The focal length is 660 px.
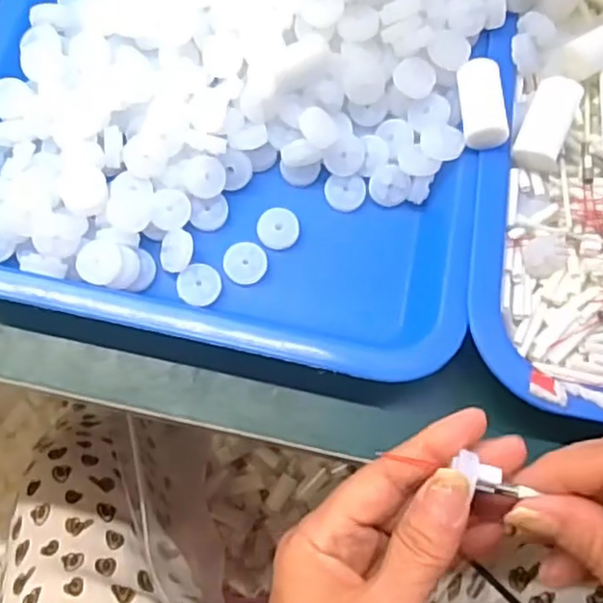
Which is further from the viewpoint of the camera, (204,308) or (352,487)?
(204,308)

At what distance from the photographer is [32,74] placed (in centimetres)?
32.2

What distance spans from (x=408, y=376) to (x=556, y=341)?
0.077 meters

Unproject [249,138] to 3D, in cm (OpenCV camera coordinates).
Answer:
(-2.7, -8.5, 34.1)

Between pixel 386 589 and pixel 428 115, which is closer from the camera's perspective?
pixel 386 589

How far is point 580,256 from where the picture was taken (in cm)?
32.4

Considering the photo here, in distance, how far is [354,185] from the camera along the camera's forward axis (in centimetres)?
34.3

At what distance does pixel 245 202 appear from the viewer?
0.342m

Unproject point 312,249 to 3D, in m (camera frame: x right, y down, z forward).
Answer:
(0.005, -0.027, 0.338)

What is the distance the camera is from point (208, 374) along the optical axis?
0.315 meters

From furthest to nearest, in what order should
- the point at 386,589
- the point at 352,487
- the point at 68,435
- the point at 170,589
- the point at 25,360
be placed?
the point at 68,435, the point at 170,589, the point at 25,360, the point at 352,487, the point at 386,589

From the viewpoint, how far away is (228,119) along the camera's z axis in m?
0.338

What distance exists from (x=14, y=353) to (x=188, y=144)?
0.432 ft

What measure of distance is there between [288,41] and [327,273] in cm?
12.0

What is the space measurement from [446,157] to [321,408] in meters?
0.136

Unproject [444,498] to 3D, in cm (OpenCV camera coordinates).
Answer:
(5.0, 6.9, 23.8)

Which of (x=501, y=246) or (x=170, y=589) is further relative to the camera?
(x=170, y=589)

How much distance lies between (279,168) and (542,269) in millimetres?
140

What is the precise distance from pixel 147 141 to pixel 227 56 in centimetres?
6.3

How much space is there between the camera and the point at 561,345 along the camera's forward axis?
12.52 inches

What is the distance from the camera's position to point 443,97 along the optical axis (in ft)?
1.101

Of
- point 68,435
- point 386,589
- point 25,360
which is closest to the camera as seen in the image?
point 386,589

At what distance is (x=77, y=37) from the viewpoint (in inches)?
13.44
